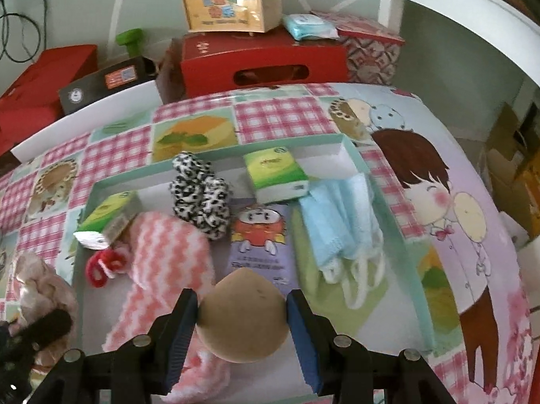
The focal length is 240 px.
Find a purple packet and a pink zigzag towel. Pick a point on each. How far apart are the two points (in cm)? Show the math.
Purple packet: pixel (259, 240), depth: about 19.2 cm
Pink zigzag towel: pixel (172, 260), depth: about 17.4 cm
Offset across the image: about 6.7 cm
Depth offset = 19.2 - 17.4 = 1.8 cm
Straight-line distance = sqrt(offset across the image^2 + depth offset^2) = sqrt(6.7^2 + 1.8^2) = 6.9 cm
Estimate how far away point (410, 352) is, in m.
0.063
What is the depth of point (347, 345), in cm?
7.1
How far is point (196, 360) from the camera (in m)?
0.154
